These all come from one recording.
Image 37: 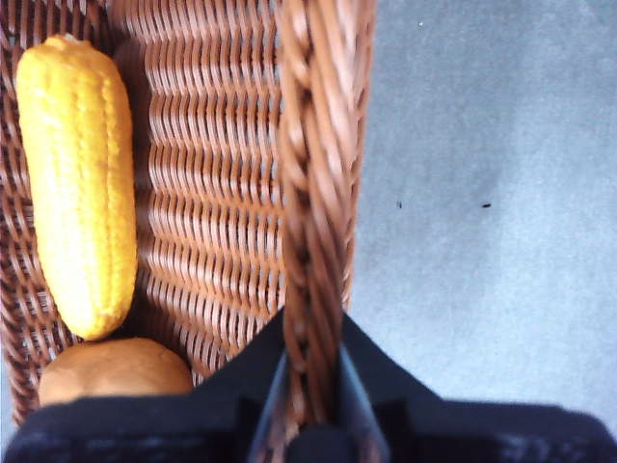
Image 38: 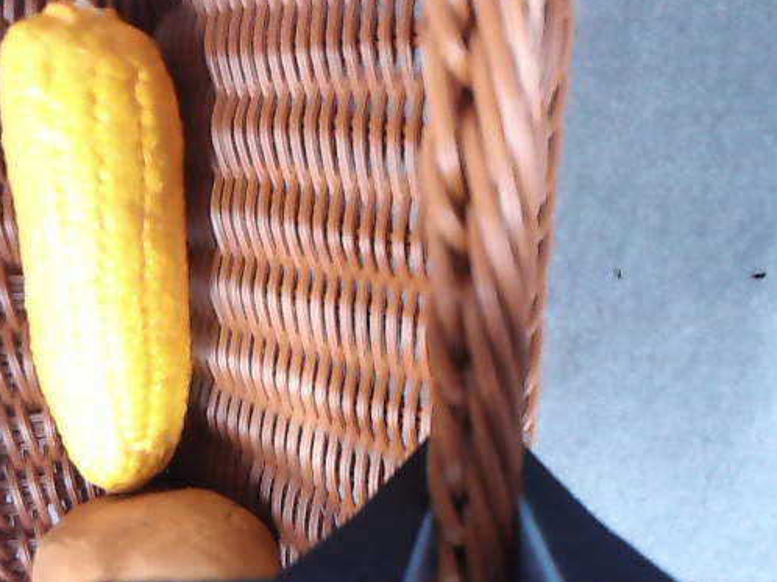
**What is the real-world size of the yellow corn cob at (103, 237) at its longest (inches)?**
5.3in

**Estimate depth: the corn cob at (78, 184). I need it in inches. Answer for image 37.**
7.3in

